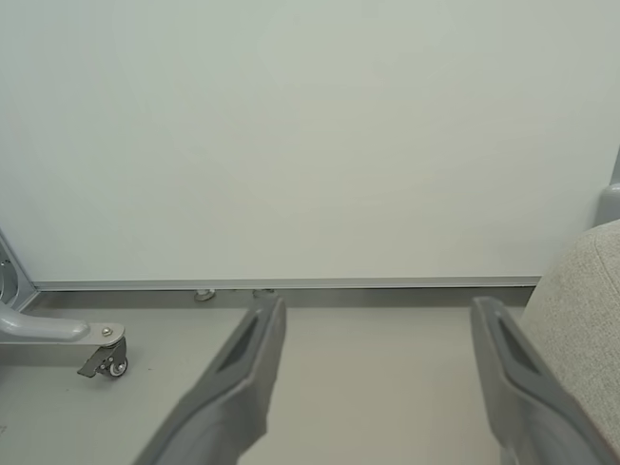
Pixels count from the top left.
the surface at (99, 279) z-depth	849 mm.
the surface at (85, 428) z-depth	680 mm.
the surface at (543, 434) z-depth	66 mm.
